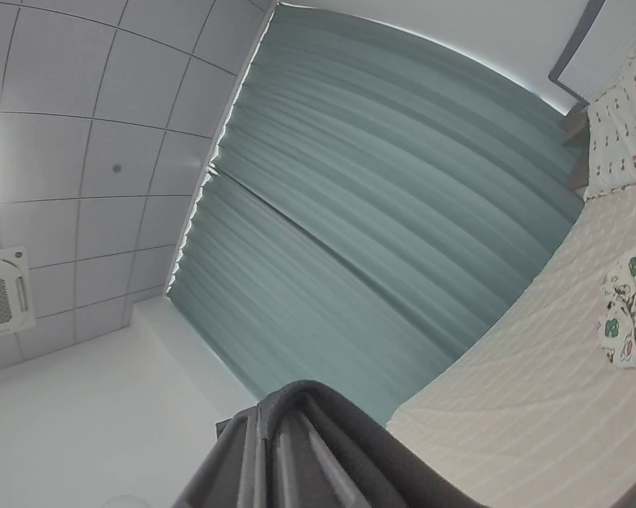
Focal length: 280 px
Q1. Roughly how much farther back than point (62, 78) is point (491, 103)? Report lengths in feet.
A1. around 1.6 feet

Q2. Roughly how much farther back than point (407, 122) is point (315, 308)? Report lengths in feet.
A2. around 1.6 feet

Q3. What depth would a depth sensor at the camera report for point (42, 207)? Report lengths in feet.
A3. around 4.2 feet

